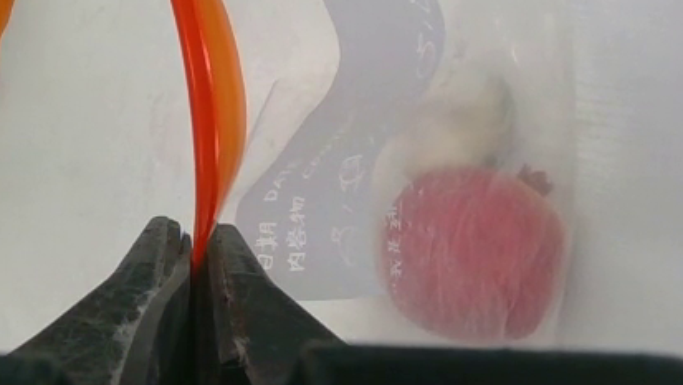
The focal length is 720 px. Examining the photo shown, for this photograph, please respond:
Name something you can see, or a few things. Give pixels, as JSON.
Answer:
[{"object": "bag", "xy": [369, 33]}, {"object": "red fruit", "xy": [472, 253]}]

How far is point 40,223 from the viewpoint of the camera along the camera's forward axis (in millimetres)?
420

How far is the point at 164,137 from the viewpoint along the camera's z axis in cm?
40.1

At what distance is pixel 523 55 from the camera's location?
0.352 meters

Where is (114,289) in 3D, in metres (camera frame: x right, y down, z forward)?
(-0.033, 0.014, 0.101)

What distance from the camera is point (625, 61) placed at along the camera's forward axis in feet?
1.143

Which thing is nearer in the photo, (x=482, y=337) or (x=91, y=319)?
(x=91, y=319)

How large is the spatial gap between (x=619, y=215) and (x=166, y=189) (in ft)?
0.749

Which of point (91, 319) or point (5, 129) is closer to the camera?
point (91, 319)

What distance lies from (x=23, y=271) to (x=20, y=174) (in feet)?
0.202

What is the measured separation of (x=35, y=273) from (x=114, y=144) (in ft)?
0.318

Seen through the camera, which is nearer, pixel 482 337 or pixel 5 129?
pixel 482 337

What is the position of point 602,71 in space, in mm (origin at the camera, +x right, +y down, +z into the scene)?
(117, -56, 350)

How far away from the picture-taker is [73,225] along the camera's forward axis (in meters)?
0.414

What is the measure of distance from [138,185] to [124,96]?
0.178 ft

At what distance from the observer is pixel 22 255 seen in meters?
0.423

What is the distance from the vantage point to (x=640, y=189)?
346 millimetres

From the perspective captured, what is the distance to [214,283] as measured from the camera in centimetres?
10.9
